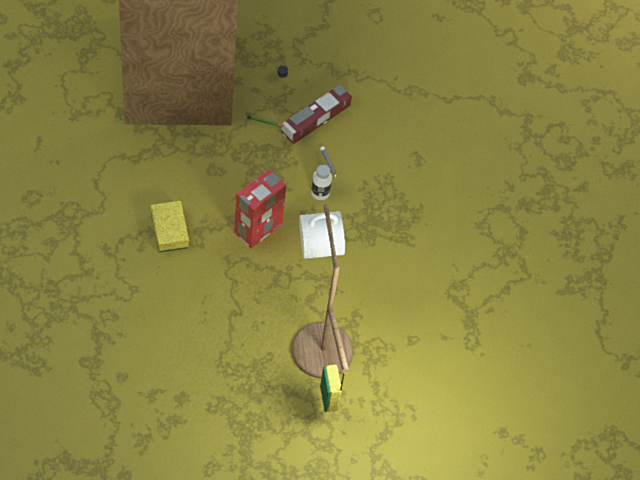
camera to the box near (x=259, y=208) distance pls
[m] Tell me briefly.
The box near (x=259, y=208) has a depth from the camera of 3.54 meters.
I'd like the distance from the camera to the mug near (x=319, y=235). [m] Tell me briefly.
The mug near (x=319, y=235) appears at a camera distance of 3.35 meters.
What's the distance between the sponge near (x=330, y=388) and the box near (x=259, y=208), in m? Tell me briefly.
distance from the sponge near (x=330, y=388) to the box near (x=259, y=208) is roughly 0.46 meters
Is the point at (x=394, y=147) farther from the camera than the sponge near (x=330, y=388)? Return a boolean.
true
How far is it from the bottle near (x=321, y=183) over to the mug near (x=319, y=235), in m? Tell me briefly.
The distance of the bottle near (x=321, y=183) from the mug near (x=319, y=235) is about 0.36 meters.
